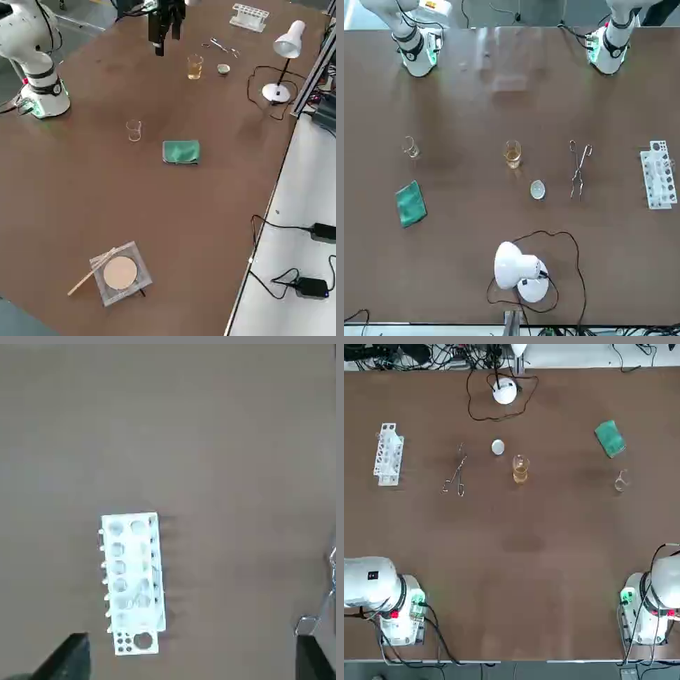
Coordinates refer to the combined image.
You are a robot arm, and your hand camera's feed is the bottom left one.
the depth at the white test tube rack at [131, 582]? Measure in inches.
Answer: The range from the camera to the white test tube rack at [131, 582] is 21.6 in.
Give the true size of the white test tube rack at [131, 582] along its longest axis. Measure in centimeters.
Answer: Measured along its longest side, the white test tube rack at [131, 582] is about 22.7 cm.
